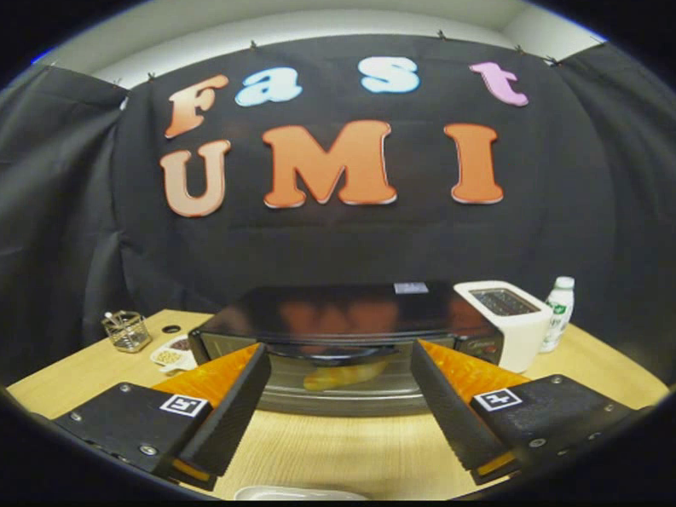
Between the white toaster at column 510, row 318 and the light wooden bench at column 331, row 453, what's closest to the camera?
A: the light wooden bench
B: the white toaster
A
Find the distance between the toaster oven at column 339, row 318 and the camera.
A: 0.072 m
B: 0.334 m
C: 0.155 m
B
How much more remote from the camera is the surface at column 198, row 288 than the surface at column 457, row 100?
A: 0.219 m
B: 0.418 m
A
